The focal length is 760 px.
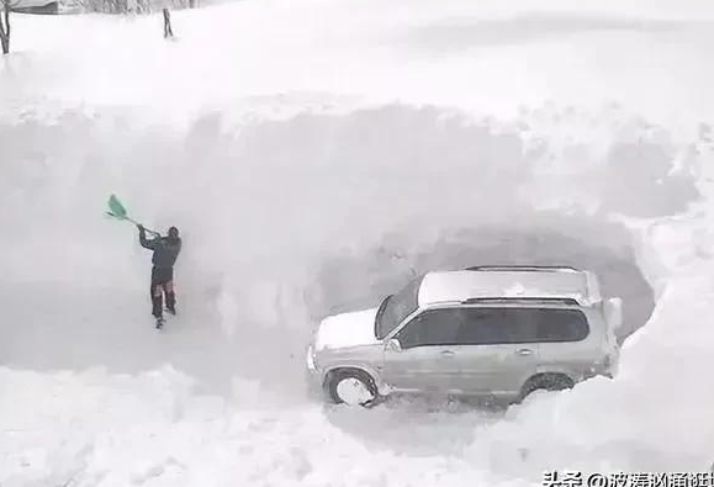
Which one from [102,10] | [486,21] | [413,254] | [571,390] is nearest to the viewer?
[571,390]

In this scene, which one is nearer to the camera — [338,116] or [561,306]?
[561,306]

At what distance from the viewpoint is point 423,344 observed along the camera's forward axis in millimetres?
8599

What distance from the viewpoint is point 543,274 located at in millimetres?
8939

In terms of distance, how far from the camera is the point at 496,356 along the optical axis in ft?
27.7

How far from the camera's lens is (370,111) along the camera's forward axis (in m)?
11.6

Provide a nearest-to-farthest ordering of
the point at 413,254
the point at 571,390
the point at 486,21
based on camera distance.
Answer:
the point at 571,390
the point at 413,254
the point at 486,21

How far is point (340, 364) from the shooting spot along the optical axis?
882cm

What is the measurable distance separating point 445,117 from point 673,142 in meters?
3.22

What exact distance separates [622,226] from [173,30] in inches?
449

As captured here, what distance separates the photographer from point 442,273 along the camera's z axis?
363 inches

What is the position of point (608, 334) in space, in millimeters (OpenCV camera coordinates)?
(2751, 998, 8325)

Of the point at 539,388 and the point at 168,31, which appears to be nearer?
the point at 539,388

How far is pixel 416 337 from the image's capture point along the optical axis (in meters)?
8.62

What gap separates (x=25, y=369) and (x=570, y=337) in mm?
6799

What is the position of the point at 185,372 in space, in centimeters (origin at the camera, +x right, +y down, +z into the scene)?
(-218, 165, 981)

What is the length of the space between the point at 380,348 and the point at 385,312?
692 millimetres

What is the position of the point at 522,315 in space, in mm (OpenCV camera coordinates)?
(1823, 789, 8408)

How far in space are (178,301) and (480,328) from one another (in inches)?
182

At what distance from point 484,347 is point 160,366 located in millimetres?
4222

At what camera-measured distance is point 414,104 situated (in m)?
11.6

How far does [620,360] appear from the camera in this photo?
8.12 m
